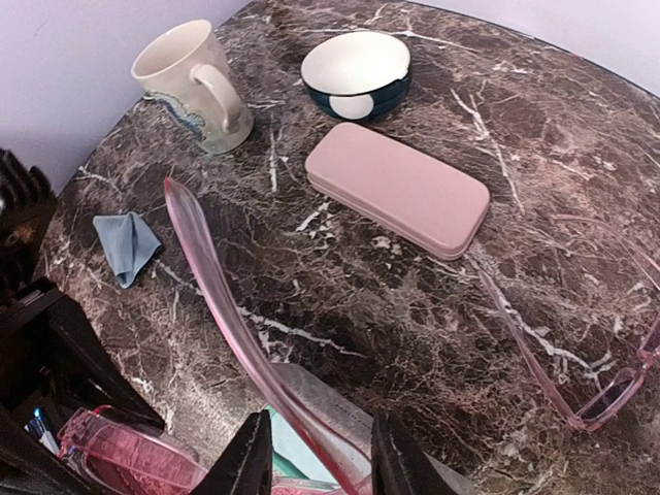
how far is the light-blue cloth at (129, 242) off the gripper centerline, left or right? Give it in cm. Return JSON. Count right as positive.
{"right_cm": -22.2}

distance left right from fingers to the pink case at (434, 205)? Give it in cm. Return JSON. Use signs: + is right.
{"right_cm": 9.0}

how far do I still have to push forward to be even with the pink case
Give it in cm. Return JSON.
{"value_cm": 19.9}

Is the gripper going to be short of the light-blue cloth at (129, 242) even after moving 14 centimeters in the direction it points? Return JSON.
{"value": true}

